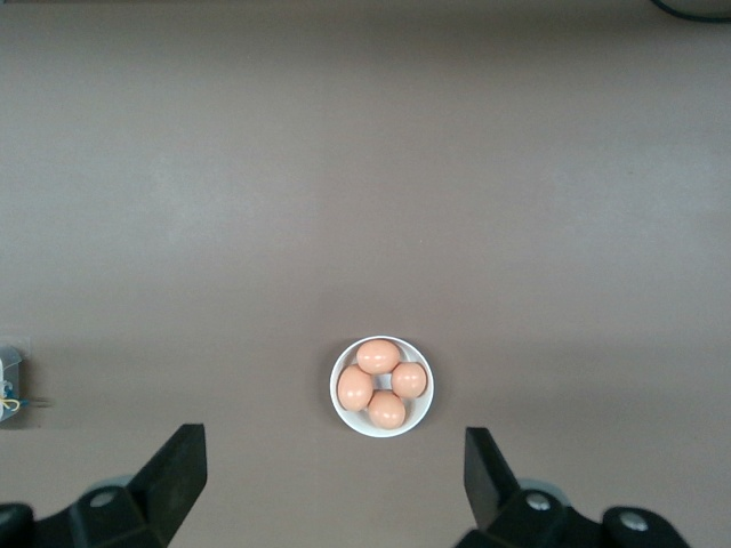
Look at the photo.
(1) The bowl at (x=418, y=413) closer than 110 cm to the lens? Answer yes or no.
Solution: yes
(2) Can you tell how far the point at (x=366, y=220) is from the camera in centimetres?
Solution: 54.6 cm
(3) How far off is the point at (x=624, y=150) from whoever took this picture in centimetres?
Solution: 53.1 cm
